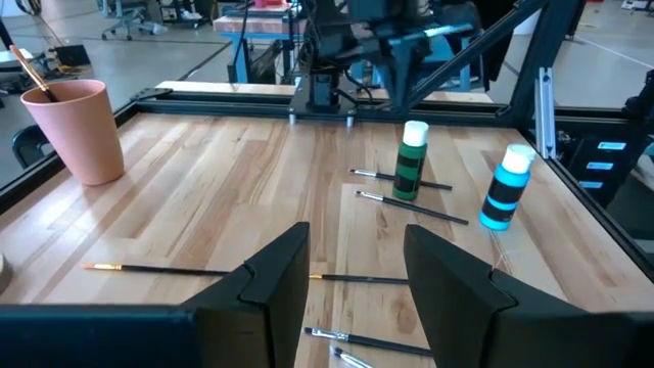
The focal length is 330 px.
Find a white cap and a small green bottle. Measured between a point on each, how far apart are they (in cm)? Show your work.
White cap: pixel (416, 128), depth ≈ 38.0 cm
Small green bottle: pixel (412, 153), depth ≈ 39.0 cm
Offset in the image plane ≈ 2.9 cm
Depth offset = 39.0 - 38.0 = 1.0 cm
Distance = √(offset in the image plane² + depth offset²) = √(2.9² + 1.0²) = 3.1 cm
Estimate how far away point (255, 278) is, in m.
0.069
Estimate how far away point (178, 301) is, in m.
0.302
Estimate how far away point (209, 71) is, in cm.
347.8
